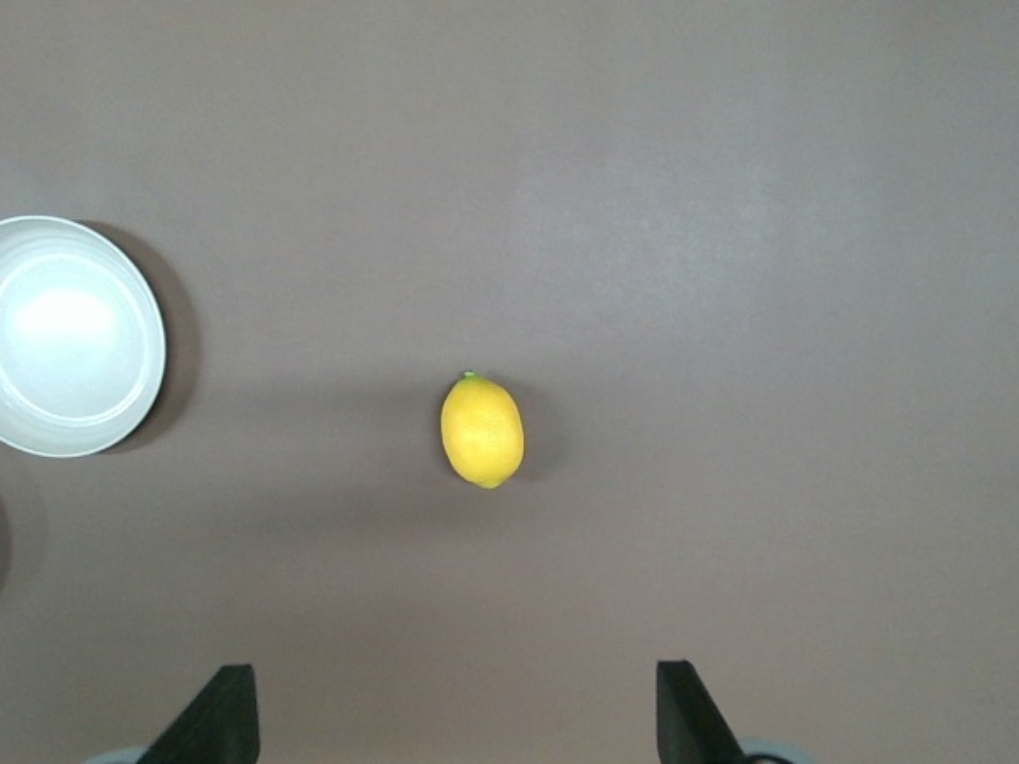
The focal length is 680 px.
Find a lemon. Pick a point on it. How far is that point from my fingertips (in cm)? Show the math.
Where the fingertips would meet: pixel (458, 671), depth ≈ 16.4 cm
Lemon: pixel (482, 422), depth ≈ 51.3 cm
Forward = object depth − fingertip depth = 51.3 − 16.4 = 34.9 cm
Right of the fingertips ≈ -0.5 cm
Down from the fingertips ≈ -6.1 cm
Distance = √(forward² + right² + down²) = √(34.9² + (-0.5)² + (-6.1)²) = 35.4 cm
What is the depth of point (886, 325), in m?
0.535
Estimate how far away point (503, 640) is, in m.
0.602
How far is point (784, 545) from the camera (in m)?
0.570
